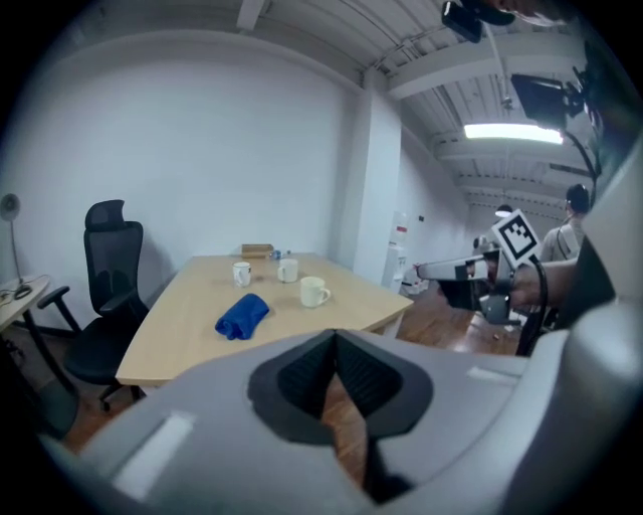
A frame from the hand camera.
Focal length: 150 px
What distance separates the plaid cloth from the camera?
I don't see a plaid cloth.
